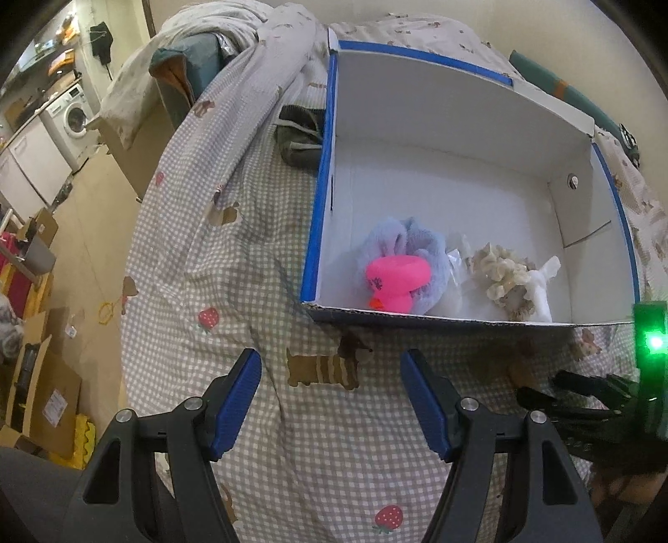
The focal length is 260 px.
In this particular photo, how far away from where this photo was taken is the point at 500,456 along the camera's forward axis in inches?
5.88

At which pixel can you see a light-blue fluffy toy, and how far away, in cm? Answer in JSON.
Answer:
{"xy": [401, 242], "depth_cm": 20.4}

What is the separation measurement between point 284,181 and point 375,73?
17.5 centimetres

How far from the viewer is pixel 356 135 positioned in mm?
275

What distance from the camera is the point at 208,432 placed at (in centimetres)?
6.2

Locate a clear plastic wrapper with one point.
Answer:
[457, 261]

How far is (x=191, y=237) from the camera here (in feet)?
0.862

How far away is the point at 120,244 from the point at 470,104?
1.382 m

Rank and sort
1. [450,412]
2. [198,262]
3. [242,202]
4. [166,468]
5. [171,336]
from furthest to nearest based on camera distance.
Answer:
[242,202] > [198,262] > [171,336] > [166,468] > [450,412]

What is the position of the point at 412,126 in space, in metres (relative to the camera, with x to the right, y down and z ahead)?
(0.094, -0.183, 0.247)

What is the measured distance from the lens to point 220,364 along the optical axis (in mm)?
203

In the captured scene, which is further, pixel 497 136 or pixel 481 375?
pixel 497 136

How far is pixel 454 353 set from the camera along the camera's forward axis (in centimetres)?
21.1

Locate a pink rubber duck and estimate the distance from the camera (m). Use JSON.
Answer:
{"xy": [396, 279], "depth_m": 0.170}

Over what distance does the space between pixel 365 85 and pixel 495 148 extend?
0.607 ft

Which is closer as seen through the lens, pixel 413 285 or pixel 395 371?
pixel 413 285

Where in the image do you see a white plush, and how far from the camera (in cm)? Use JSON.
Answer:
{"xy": [543, 284], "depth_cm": 19.2}

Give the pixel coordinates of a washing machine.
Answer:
(73, 116)

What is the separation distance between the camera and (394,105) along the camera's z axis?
221mm

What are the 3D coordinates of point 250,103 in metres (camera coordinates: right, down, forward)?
(-0.135, -0.300, 0.336)

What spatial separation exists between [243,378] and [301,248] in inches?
7.33

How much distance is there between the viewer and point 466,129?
0.231m

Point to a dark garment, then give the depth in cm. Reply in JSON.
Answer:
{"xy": [300, 134], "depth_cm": 32.1}
